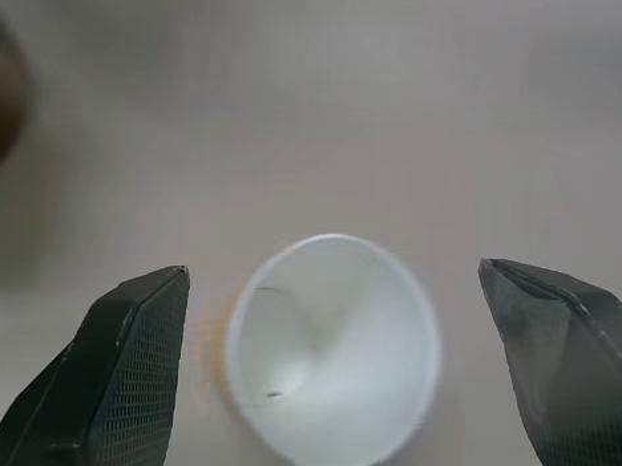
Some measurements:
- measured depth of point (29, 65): 230 millimeters.
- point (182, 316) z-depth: 97 millimeters.
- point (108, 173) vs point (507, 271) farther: Point (108, 173).
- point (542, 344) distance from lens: 80 millimeters.
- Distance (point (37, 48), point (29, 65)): 9 millimeters.
